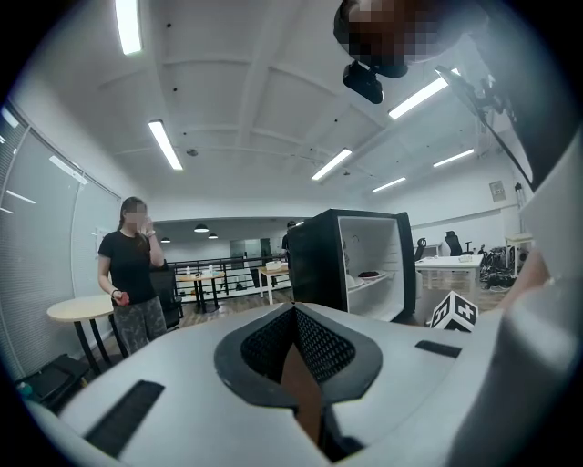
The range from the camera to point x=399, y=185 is 4329 mm.
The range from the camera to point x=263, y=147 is 3097 mm.
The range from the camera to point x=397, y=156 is 3136 mm.
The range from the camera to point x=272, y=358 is 77 mm.
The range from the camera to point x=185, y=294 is 2904 mm.
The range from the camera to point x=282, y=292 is 3503 mm.
